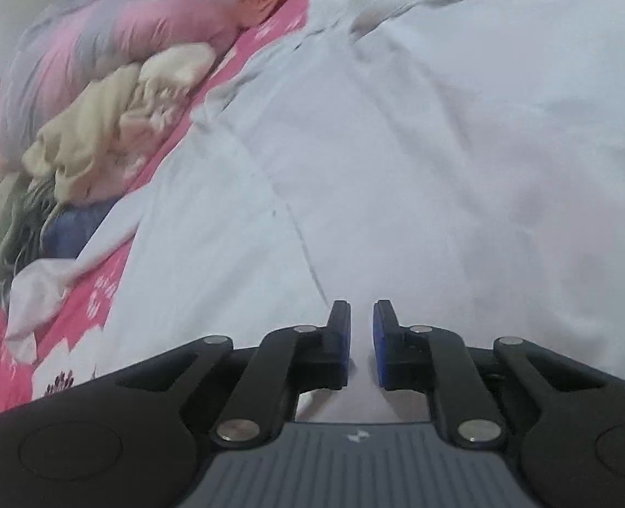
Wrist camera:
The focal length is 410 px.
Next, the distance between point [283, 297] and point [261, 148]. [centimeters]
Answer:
19.5 cm
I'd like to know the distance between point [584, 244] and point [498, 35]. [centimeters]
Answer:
16.6 cm
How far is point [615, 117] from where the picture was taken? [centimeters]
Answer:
14.2 cm
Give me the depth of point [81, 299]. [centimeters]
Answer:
48.0 cm
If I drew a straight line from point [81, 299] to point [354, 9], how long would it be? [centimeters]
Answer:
49.0 cm
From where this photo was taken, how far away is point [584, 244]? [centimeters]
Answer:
13.6 cm
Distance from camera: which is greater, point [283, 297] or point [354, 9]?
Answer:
point [354, 9]
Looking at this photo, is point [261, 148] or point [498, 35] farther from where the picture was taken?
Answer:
point [261, 148]
